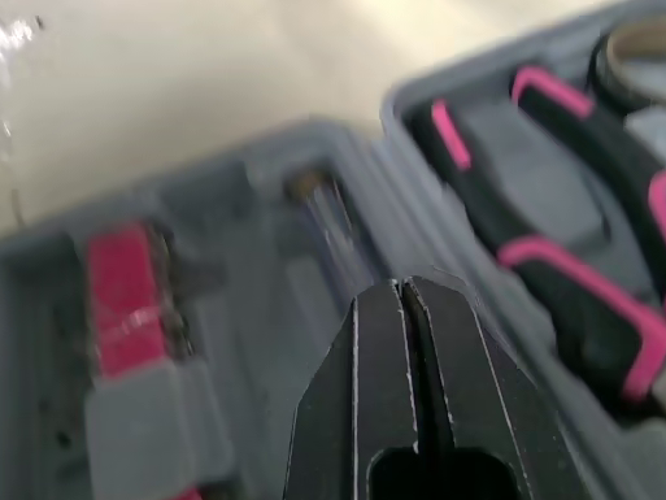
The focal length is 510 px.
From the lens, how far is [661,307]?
119 mm

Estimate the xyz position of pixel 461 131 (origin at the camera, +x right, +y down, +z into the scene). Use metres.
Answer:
(0.038, -0.035, 0.150)

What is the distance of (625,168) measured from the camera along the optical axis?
12.9 cm

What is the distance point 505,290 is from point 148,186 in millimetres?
105

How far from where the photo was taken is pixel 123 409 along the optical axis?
11.5 cm

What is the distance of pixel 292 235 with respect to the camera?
0.148 meters

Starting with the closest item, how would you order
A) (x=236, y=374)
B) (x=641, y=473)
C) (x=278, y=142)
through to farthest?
(x=641, y=473)
(x=236, y=374)
(x=278, y=142)

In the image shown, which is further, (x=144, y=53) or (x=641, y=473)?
(x=144, y=53)

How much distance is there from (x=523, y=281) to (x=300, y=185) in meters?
0.067

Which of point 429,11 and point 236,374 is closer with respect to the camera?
point 236,374

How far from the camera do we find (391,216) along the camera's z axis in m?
0.136

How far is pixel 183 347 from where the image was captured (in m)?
0.130

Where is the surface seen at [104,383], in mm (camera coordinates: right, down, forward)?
(-54, 31, 119)

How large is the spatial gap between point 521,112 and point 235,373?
117 millimetres

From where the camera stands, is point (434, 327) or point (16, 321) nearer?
point (434, 327)

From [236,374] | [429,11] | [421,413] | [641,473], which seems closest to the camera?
[421,413]

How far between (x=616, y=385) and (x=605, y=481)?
19 mm

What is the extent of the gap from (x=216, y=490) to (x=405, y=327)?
0.209 feet

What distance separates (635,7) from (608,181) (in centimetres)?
7.1

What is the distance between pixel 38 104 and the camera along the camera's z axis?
220 mm

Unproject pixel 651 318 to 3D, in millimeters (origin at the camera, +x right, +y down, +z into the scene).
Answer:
(67, 14, 104)

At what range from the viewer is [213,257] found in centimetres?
14.7

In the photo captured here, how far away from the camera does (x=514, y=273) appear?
12.0 centimetres
